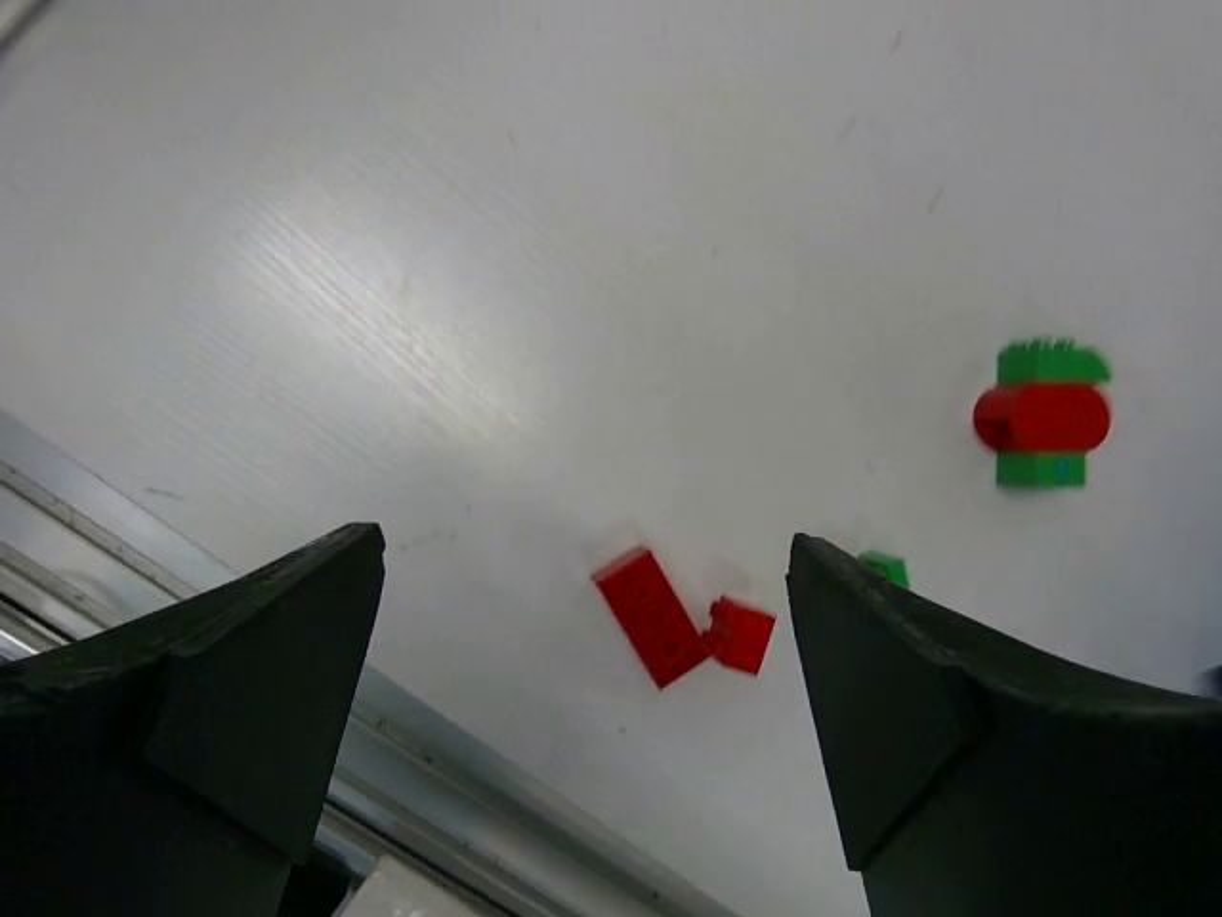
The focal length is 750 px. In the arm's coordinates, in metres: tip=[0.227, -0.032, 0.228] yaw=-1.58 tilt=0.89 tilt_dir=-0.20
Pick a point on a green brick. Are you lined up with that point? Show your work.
Green brick: pixel (1020, 469)
Where the gripper would land if lowered straight down: (492, 489)
Offset right in the picture: about 0.284 m
Offset up in the picture: about 0.012 m
Picture right, in the arm's axes = (cos(yaw), sin(yaw)) = (cos(-1.58), sin(-1.58)) = (-0.009, -1.000)
Picture up, in the arm's axes = (-sin(yaw), cos(yaw)) = (1.000, -0.009)
Move = offset right * picture right + offset up * picture up = 0.284 * (-0.009, -1.000) + 0.012 * (1.000, -0.009) = (0.009, -0.284) m
Target = tip + move = (0.227, -0.032) + (0.009, -0.284) = (0.236, -0.316) m
Distance to move = sqrt(0.009^2 + (-0.284)^2) = 0.284 m
Lined up (within 0.02 m)? 0.284 >= 0.02, so no
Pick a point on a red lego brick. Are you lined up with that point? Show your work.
Red lego brick: pixel (638, 593)
Where the gripper would land if lowered straight down: (492, 489)
Offset right in the picture: about 0.069 m
Offset up in the picture: about -0.049 m
Picture right, in the arm's axes = (cos(yaw), sin(yaw)) = (cos(-1.58), sin(-1.58)) = (-0.009, -1.000)
Picture up, in the arm's axes = (-sin(yaw), cos(yaw)) = (1.000, -0.009)
Move = offset right * picture right + offset up * picture up = 0.069 * (-0.009, -1.000) + (-0.049) * (1.000, -0.009) = (-0.050, -0.069) m
Target = tip + move = (0.227, -0.032) + (-0.050, -0.069) = (0.177, -0.101) m
Distance to move = sqrt((-0.050)^2 + (-0.069)^2) = 0.085 m
Lined up (within 0.02 m)? 0.085 >= 0.02, so no
